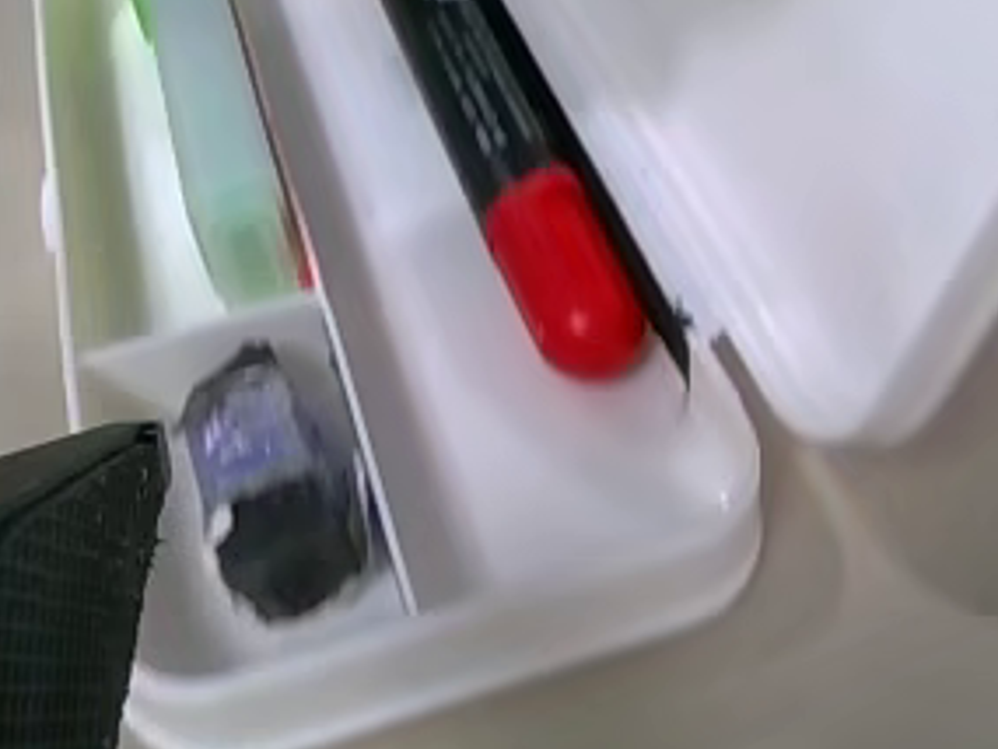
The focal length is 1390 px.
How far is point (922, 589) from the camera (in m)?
0.19
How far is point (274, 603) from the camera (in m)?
0.19
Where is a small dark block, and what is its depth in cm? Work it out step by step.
Position in the image: (271, 477)
Edges: (202, 503), (353, 460)
Span in the image = sqrt((353 - 202)^2 + (503 - 460)^2) = 157 px
Real span ≈ 2.3 cm
Distance from the camera = focal length * real span / span in the image = 1390 * 2.3 / 157 = 20.4 cm
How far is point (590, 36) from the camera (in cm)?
24.8
